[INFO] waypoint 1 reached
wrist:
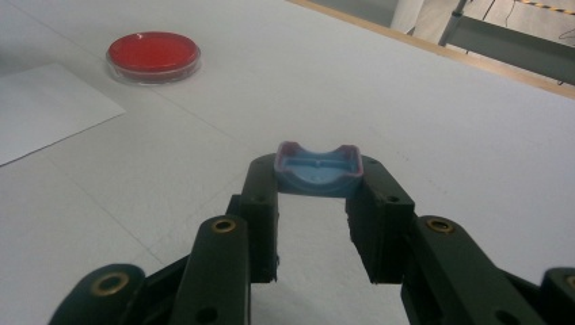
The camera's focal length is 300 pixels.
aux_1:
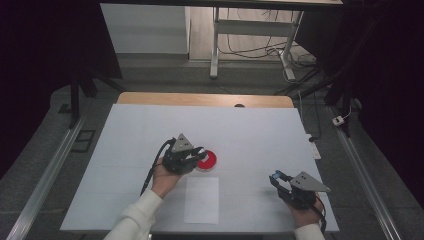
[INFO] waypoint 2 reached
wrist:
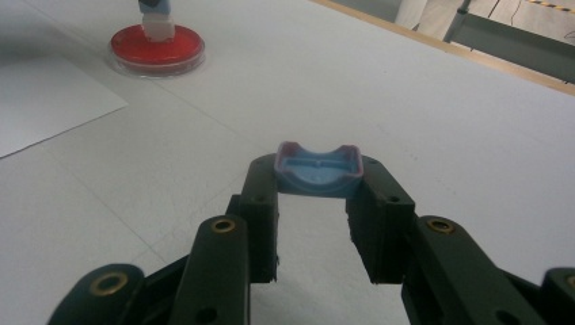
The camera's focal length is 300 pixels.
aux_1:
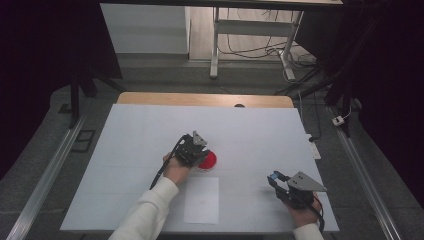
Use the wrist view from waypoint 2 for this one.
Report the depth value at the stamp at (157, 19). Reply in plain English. I'd estimate 24.1 centimetres.
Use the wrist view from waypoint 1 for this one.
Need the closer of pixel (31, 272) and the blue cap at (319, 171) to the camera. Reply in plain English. The blue cap at (319, 171).
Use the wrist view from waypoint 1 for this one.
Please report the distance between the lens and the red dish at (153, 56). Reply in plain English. Its depth is about 26.0 centimetres.
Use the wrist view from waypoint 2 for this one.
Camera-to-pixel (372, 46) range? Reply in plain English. The camera is 34.5 centimetres from pixel (372, 46).
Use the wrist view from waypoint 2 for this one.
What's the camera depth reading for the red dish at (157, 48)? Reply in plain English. About 25.3 centimetres.
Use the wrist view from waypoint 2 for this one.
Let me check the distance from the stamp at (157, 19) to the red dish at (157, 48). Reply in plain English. Close to 2.3 centimetres.
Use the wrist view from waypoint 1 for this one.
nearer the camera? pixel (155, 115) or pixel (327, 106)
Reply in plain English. The nearer one is pixel (155, 115).
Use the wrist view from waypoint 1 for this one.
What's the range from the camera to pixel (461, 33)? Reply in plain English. It's 140.0 centimetres away.
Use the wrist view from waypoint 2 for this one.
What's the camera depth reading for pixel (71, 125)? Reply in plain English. I'd say 19.3 centimetres.
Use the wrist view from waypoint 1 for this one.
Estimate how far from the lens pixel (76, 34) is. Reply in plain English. Depth: 29.9 centimetres.
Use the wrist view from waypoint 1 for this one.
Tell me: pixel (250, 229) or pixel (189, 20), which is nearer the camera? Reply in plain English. Pixel (250, 229), it seems.
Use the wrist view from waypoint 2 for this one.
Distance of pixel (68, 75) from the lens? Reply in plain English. Estimated at 23.2 centimetres.
